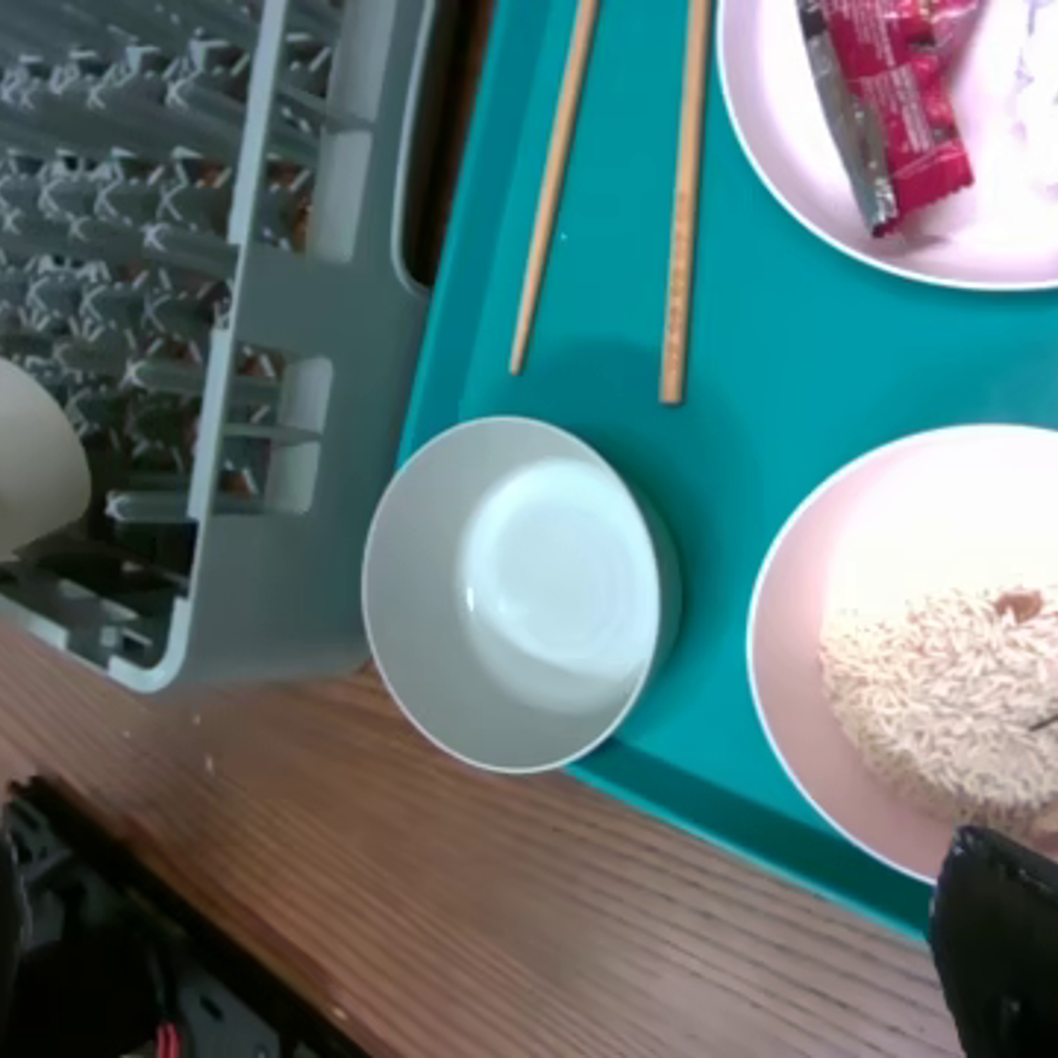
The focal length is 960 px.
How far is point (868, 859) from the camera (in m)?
0.293
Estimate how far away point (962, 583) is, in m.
0.270
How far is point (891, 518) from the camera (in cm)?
27.5
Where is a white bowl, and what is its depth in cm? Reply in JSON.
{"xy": [518, 548], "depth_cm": 36.6}
